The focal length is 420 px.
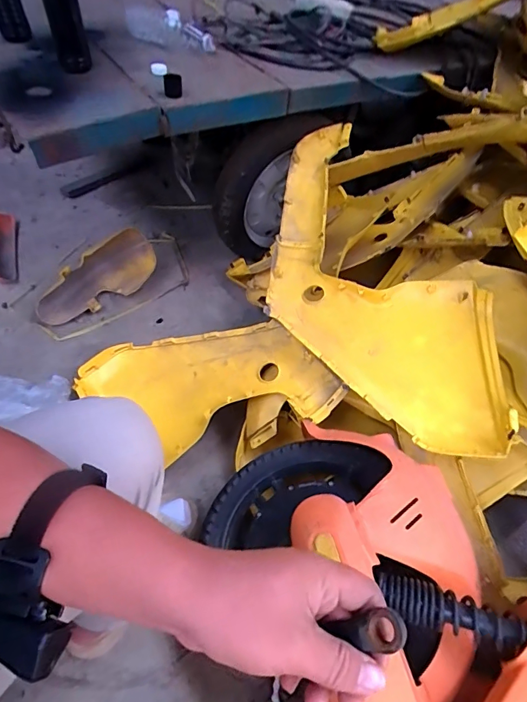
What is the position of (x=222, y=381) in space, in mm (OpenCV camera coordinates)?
(-88, 65, 912)

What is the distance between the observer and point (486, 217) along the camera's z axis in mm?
1225

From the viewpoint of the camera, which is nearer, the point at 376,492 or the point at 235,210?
the point at 376,492

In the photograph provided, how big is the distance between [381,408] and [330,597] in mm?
546

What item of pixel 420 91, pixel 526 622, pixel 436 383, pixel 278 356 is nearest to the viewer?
pixel 526 622

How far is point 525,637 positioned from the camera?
1.571 ft

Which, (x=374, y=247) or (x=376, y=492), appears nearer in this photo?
(x=376, y=492)

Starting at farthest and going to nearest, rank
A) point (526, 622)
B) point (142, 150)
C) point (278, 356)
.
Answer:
1. point (142, 150)
2. point (278, 356)
3. point (526, 622)

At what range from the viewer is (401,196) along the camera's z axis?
121.6cm

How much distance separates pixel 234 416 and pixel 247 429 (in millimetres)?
57

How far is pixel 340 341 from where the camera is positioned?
85.8 cm

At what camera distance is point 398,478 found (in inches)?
25.09

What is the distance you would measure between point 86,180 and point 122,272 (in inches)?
22.92

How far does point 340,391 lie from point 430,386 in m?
0.17

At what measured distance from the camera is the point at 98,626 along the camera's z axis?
578 millimetres

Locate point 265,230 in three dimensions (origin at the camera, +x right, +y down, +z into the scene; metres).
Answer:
(0.008, -0.389, 1.367)

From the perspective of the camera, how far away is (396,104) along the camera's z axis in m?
1.28

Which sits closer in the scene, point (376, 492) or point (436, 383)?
point (376, 492)

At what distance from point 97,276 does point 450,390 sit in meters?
0.94

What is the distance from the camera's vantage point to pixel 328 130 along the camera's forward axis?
1.16m

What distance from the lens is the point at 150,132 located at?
2.718ft

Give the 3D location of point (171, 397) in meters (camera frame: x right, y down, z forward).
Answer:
(-0.201, 0.101, 0.920)

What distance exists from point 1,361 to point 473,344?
3.540ft
